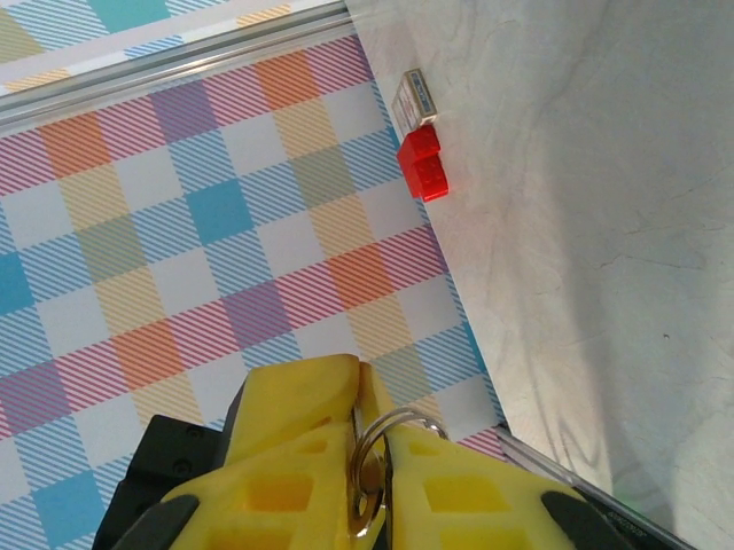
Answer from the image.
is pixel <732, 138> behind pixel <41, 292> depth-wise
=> no
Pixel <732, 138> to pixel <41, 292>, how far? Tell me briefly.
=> Roughly 81.6 cm.
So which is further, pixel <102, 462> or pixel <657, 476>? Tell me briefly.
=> It's pixel <102, 462>.
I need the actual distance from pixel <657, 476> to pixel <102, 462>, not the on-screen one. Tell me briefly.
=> I'd say 70.5 cm.
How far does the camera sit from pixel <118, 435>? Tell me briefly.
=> 67.1 cm from the camera.
